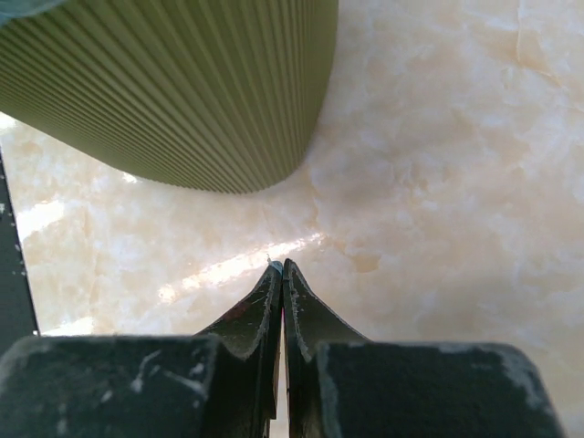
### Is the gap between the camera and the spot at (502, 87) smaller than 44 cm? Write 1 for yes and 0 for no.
1

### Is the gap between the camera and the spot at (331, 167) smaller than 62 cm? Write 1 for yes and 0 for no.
1

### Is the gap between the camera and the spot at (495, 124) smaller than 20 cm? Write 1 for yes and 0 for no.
0

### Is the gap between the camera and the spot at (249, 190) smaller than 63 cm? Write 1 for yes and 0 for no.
1

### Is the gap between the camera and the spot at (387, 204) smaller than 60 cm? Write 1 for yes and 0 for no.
1

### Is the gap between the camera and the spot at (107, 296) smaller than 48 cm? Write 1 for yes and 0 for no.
1

